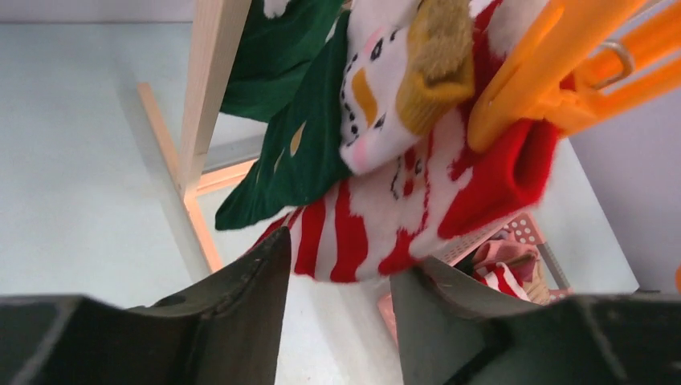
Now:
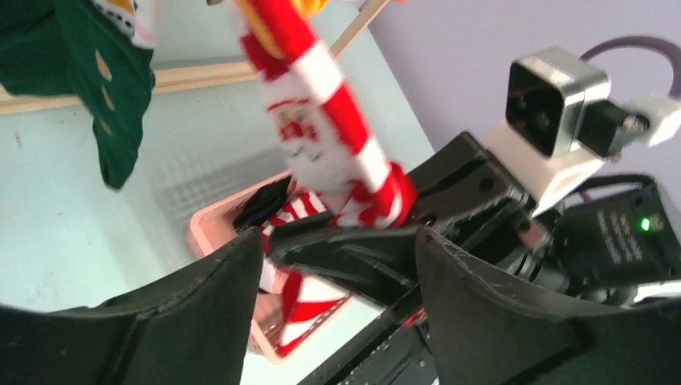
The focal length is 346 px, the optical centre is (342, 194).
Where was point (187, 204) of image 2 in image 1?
hidden
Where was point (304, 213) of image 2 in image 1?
[497, 289]
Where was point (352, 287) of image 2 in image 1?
moved
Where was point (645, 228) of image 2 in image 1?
out of view
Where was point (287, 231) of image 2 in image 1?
moved
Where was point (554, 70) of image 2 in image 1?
out of view
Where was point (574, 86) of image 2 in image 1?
out of view
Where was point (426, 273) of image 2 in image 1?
on the gripper
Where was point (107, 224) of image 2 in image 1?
[313, 290]
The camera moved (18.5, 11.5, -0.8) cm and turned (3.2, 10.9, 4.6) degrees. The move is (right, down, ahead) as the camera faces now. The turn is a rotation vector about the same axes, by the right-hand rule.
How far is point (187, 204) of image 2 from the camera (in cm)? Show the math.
In image 1: hidden, so can't triangulate
Depth by eye ≈ 49.0 cm
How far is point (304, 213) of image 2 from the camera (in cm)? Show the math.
In image 1: (497, 289)
Lens distortion: small
With the camera's turn undone = (497, 289) rotated by (-3.2, -10.9, -4.6) degrees = (432, 294)
Parallax in x = 432 - 304 = 128 px
Pixels from centre = 432 - 342 = 90 px
Depth = (focal length × move right - pixels from centre × move ahead) / parallax = (346 × 18.5 - 90 × (-0.8)) / 128 = (6401 - (-72)) / 128 = 6473 / 128 = 50.6 cm
